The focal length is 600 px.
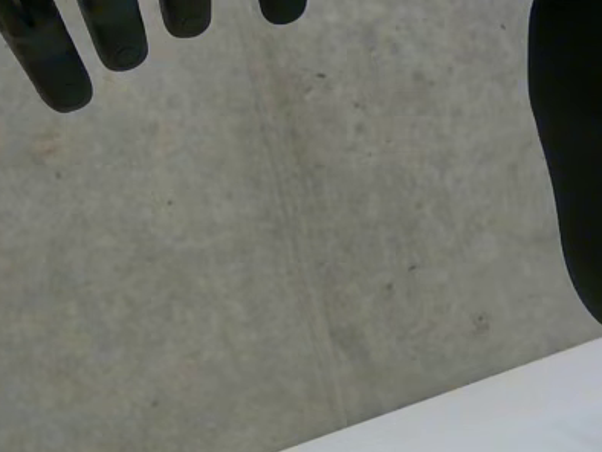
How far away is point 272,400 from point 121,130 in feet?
1.179

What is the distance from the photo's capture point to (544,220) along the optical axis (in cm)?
80.9

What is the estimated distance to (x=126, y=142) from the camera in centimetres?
67.4

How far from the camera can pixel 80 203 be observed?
660 millimetres

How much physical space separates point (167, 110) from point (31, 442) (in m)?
0.396

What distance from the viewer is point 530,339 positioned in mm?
801

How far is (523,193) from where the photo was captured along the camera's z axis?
2.631ft

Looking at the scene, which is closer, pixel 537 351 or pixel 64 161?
pixel 64 161

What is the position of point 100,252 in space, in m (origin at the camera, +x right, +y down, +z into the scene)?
(-0.223, 0.030, 0.664)

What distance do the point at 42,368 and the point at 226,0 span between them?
0.467 metres

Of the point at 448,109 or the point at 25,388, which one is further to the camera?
the point at 448,109

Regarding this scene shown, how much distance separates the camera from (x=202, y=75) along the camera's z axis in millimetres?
697

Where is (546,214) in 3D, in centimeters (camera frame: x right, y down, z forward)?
(33.1, -1.5, 81.0)

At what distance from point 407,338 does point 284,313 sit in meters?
0.162

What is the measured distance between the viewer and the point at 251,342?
0.705m

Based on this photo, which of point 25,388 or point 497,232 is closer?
point 25,388

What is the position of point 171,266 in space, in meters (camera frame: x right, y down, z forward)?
(-0.147, 0.046, 0.684)

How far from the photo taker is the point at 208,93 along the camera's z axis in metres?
0.699

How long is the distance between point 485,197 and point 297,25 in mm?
325

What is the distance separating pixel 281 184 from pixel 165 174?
0.136 m

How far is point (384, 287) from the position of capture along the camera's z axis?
748 mm
